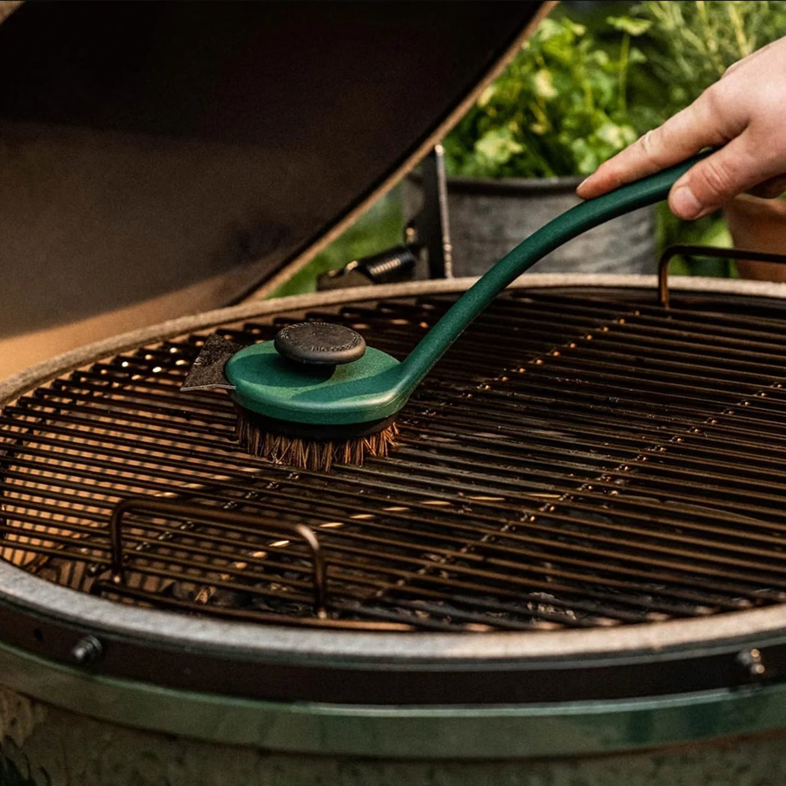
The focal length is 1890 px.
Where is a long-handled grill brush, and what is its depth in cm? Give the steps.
Pixel: (358, 380)
Opposite edges: (240, 432), (700, 156)
Apparent span = sqrt((700 - 240)^2 + (432 - 156)^2) = 536 px
Actual span: about 33.6 cm
Depth = focal length * actual span / apparent span = 1890 * 33.6 / 536 = 118.5 cm
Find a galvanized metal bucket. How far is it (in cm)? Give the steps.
Pixel: (526, 214)
Opposite edges: (405, 203), (653, 248)
Apparent span = sqrt((653 - 405)^2 + (248 - 203)^2) = 252 px
Actual span: about 29.7 cm
Depth = focal length * actual span / apparent span = 1890 * 29.7 / 252 = 222.8 cm
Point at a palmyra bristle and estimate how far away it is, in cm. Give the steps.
Pixel: (311, 448)
Opposite edges: (237, 439), (387, 450)
Apparent span = sqrt((387 - 237)^2 + (450 - 439)^2) = 150 px
Actual span: about 9.4 cm
Depth = focal length * actual span / apparent span = 1890 * 9.4 / 150 = 118.4 cm
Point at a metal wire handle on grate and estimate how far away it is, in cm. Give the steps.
Pixel: (213, 520)
Opposite edges: (112, 512), (325, 560)
Apparent span = sqrt((325 - 112)^2 + (560 - 512)^2) = 218 px
Actual span: about 11.8 cm
Depth = focal length * actual span / apparent span = 1890 * 11.8 / 218 = 102.3 cm
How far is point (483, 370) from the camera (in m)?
1.353
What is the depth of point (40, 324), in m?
1.522
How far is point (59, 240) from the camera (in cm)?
152.9
